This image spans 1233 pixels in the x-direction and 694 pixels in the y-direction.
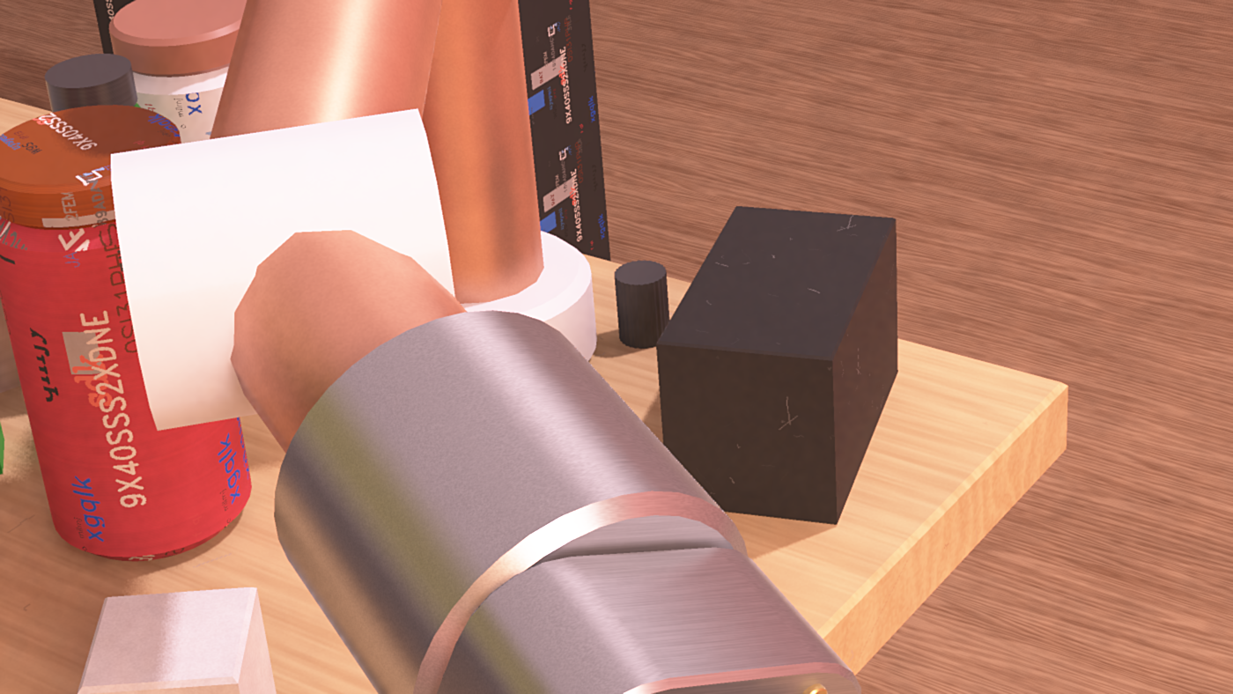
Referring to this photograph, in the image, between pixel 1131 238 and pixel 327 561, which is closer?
pixel 327 561

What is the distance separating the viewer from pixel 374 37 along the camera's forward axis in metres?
0.533

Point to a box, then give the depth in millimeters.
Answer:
[782,360], 711 millimeters

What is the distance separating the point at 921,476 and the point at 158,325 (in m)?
0.346

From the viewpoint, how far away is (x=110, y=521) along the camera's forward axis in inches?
28.85

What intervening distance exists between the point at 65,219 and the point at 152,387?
0.215 m

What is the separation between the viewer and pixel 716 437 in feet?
2.404

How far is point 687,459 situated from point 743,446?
0.067 feet

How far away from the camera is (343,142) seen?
49.0cm

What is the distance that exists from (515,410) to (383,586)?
3.9 cm

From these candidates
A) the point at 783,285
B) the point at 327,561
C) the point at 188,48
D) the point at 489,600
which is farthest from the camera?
the point at 188,48

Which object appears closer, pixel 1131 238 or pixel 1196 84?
pixel 1131 238

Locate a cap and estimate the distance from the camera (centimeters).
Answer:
(641, 303), 83.3 centimeters

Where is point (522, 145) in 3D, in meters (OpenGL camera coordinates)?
(-0.032, 0.069, -0.792)

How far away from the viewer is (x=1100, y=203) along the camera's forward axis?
107.00 inches

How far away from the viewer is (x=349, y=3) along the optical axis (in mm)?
537

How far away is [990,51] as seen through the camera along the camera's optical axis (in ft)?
10.256

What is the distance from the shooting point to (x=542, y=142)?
2380mm

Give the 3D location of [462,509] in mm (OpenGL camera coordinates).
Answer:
(-27, -28, -402)
